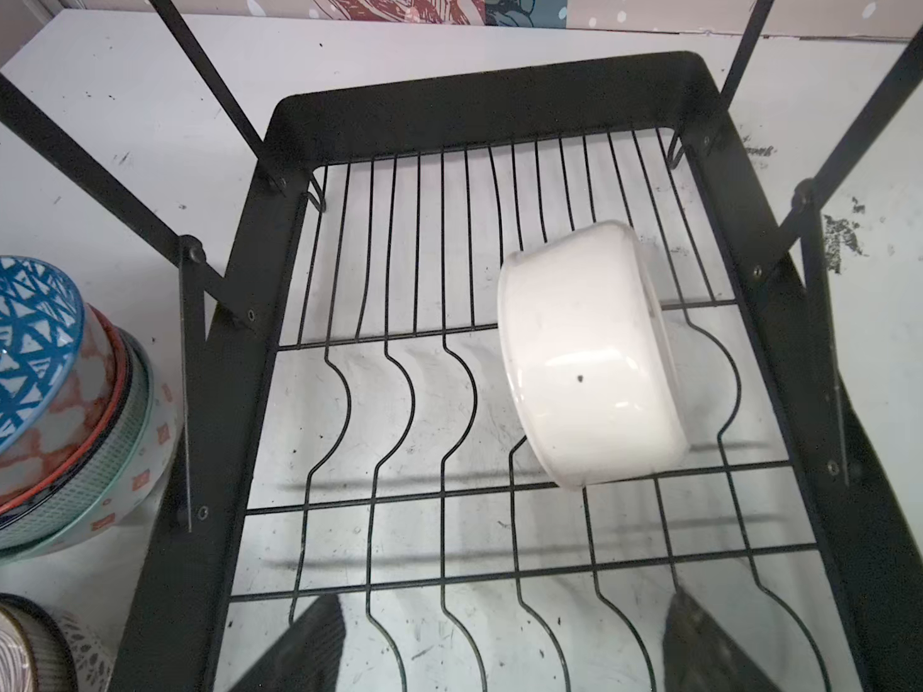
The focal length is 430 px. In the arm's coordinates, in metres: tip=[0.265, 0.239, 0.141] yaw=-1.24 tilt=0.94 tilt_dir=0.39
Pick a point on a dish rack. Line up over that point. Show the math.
Dish rack: pixel (209, 458)
Where the gripper would land: (518, 608)
Error right in the picture ≈ -0.141 m
Error up in the picture ≈ 0.059 m
Picture right, in the arm's axes = (cos(yaw), sin(yaw)) = (cos(-1.24), sin(-1.24)) = (0.325, -0.946)
Picture up, in the arm's axes = (-sin(yaw), cos(yaw)) = (0.946, 0.325)
Move = error right * picture right + error up * picture up = -0.141 * (0.325, -0.946) + 0.059 * (0.946, 0.325) = (0.010, 0.153) m
Goal = tip + move = (0.265, 0.239) + (0.010, 0.153) = (0.275, 0.392) m
Distance to move = sqrt(0.010^2 + 0.153^2) = 0.153 m
Lined up to begin with (within 0.02 m)? 0.153 >= 0.02, so no
